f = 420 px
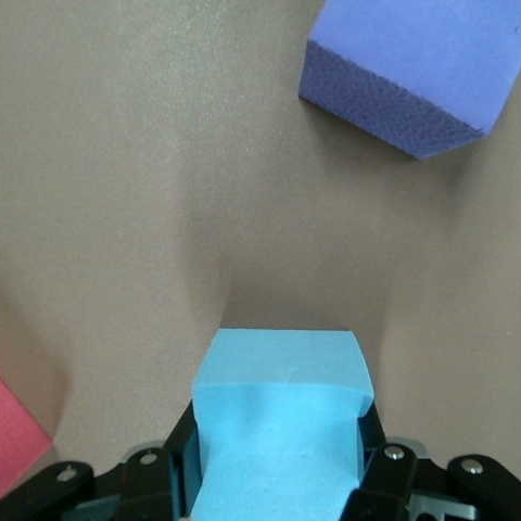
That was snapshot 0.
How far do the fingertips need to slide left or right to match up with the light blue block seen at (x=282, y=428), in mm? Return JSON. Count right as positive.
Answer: {"right_mm": 2}
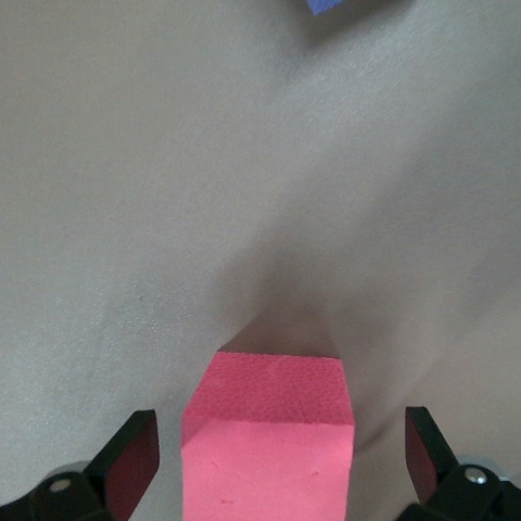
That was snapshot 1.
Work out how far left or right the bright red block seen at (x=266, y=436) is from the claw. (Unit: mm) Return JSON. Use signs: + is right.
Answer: {"right_mm": -4}
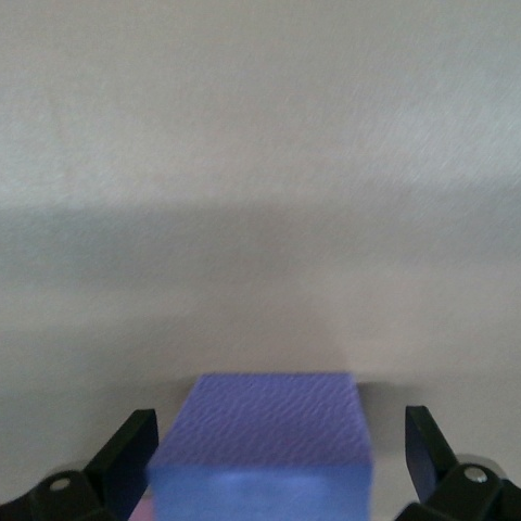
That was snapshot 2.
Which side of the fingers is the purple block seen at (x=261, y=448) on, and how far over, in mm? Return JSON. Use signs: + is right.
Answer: {"right_mm": -4}
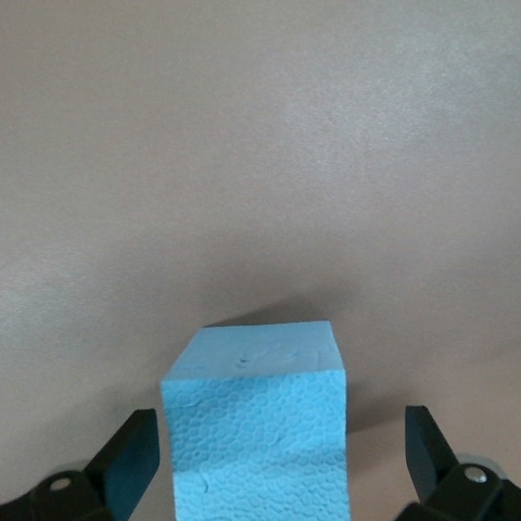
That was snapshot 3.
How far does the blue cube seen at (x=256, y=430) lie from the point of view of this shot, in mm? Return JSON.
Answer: {"estimate_mm": 137}
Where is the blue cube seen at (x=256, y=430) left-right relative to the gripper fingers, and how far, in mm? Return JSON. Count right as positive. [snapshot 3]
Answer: {"right_mm": -7}
